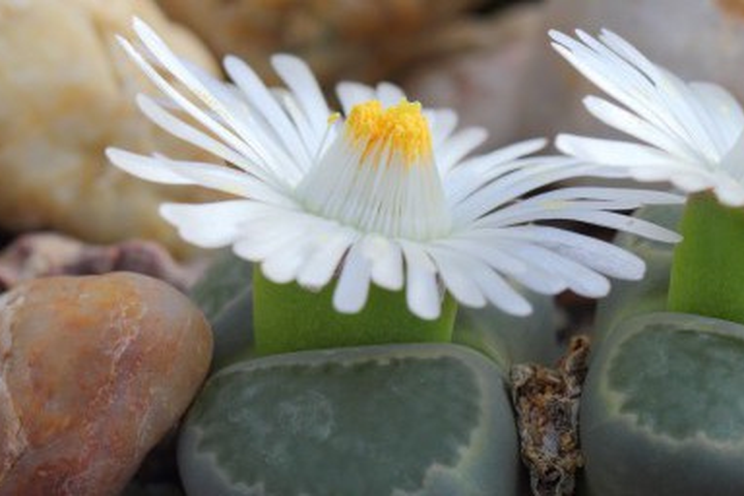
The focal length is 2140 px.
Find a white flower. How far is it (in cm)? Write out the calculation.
Location: (374, 190)
Endpoints: (107, 152), (642, 268)
Size in pixels = √((642 - 107)² + (268 - 152)²) = 547 px
Physical size ≈ 3.1 cm
Distance from the camera = focal length × physical size / size in pixels = 2140 × 3.1 / 547 = 12.1 cm
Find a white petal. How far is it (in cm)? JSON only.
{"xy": [586, 250], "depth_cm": 12.0}
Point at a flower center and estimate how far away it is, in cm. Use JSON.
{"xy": [380, 175], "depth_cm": 12.0}
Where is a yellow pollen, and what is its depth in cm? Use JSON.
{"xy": [390, 130], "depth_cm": 12.0}
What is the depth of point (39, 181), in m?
0.153
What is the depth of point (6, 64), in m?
0.149
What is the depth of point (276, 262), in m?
0.112
